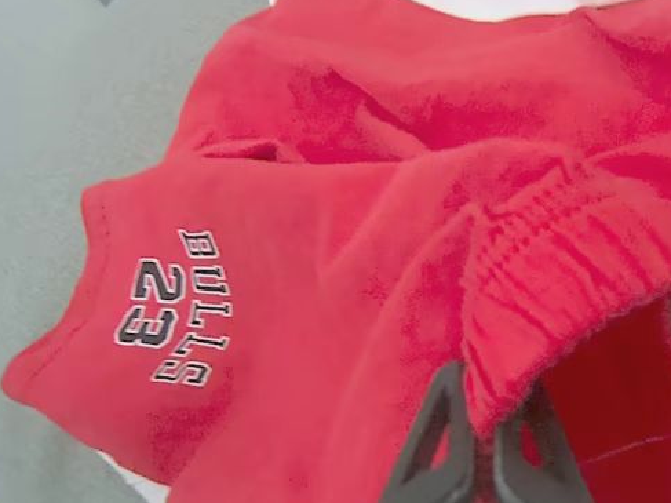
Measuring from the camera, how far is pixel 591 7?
199 mm

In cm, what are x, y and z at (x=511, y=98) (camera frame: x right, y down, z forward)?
(5.0, -4.4, 19.3)

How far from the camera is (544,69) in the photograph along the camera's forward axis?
18.9cm

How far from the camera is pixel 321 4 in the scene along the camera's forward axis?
0.920ft

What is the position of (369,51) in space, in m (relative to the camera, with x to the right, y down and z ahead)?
(0.013, -0.069, 0.246)

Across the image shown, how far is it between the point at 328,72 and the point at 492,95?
0.064 meters

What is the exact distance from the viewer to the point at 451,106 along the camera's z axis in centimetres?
20.5

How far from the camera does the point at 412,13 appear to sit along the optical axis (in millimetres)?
253

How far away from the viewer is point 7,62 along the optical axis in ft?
3.710

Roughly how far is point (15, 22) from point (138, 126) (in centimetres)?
86.1

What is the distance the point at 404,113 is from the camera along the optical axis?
0.704 ft

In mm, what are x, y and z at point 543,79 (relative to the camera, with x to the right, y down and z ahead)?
(58, -49, 188)

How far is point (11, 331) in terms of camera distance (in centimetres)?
36.6

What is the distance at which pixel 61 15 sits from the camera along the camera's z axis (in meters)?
1.156
